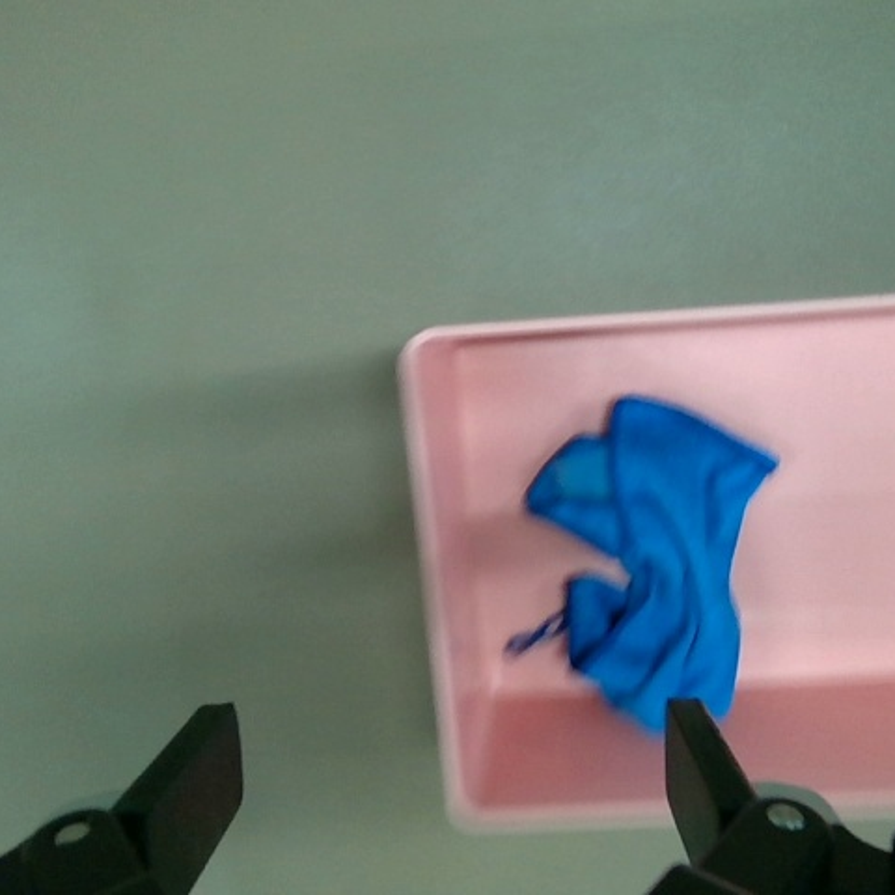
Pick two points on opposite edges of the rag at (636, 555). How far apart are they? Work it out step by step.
Actual size ≈ 16.8 cm
Opposite edges: (609, 701), (665, 404)
Apparent size = √((665 − 609)² + (701 − 404)²) = 302 px
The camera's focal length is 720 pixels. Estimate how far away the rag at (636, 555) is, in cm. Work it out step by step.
Depth = focal length × actual size ÷ apparent size = 720 × 16.8 ÷ 302 = 40.1 cm
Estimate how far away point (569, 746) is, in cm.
39.6
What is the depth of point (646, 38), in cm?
35.6
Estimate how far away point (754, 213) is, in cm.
37.3
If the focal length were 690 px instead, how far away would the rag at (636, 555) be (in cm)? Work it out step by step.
Depth = focal length × actual size ÷ apparent size = 690 × 16.8 ÷ 302 = 38.4 cm
